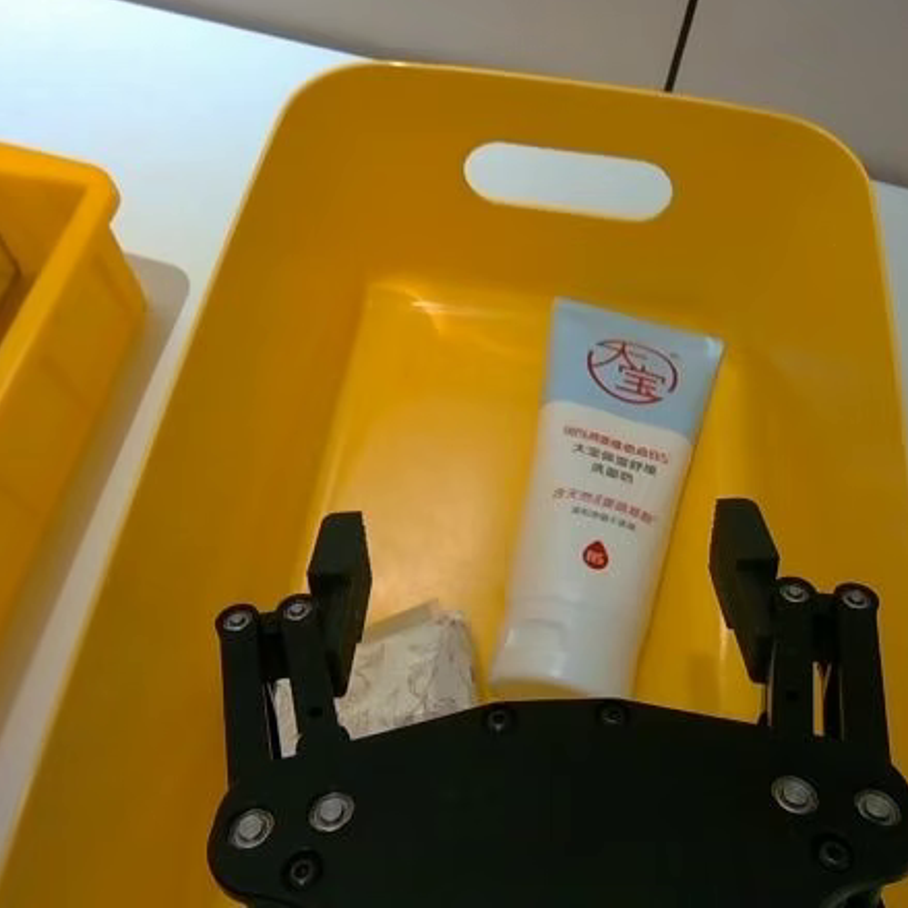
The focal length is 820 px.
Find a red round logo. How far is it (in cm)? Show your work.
Position in the image: (633, 373)
Edge pixels: (588, 361), (676, 383)
Span in pixels = √((676 − 588)² + (383 − 361)²) = 91 px
Real span ≈ 3.9 cm
Distance from the camera = focal length × real span / span in pixels = 820 × 3.9 / 91 = 35.1 cm
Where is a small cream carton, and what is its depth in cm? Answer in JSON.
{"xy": [398, 671], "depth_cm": 28.7}
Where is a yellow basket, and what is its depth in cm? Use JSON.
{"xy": [567, 89], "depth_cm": 26.7}
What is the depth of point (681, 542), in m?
0.325
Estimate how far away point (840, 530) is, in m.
0.246
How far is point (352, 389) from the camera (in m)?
0.345
